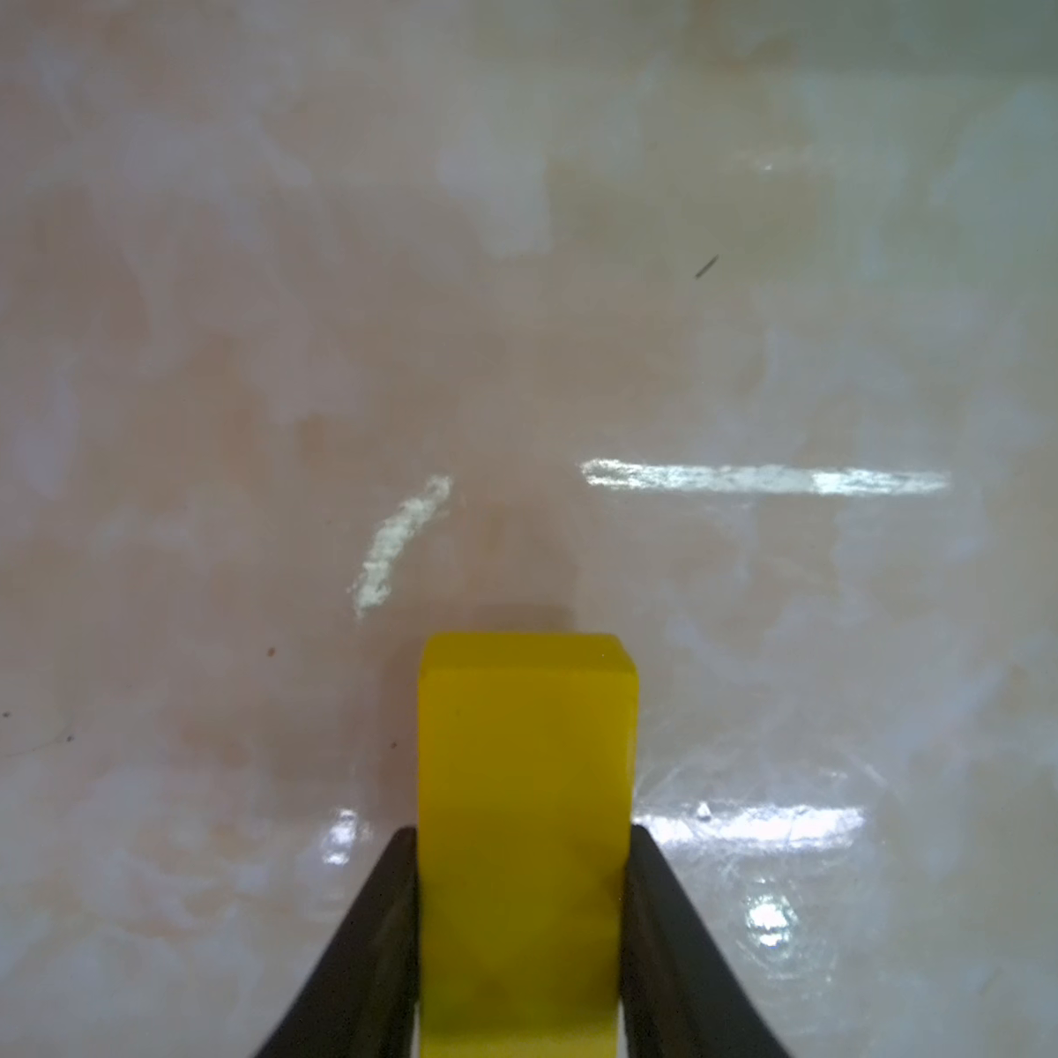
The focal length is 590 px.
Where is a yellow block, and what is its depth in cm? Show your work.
Position in the image: (530, 703)
Edges: (418, 845), (628, 845)
Apparent size = 628 - 418 = 210 px
Real size ~ 2.9 cm
Distance = focal length * real size / apparent size = 590 * 2.9 / 210 = 8.1 cm
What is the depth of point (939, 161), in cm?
9.5
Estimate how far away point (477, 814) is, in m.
0.080
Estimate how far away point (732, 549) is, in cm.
10.3
